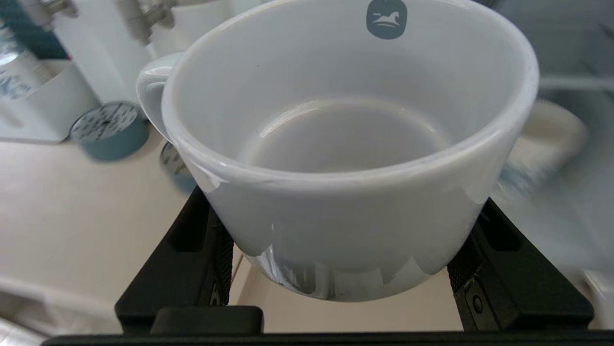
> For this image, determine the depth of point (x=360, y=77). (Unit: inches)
4.6 inches
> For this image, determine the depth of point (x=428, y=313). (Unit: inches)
13.6 inches
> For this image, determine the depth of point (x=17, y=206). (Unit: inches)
20.4 inches
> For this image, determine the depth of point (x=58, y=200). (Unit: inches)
20.5 inches
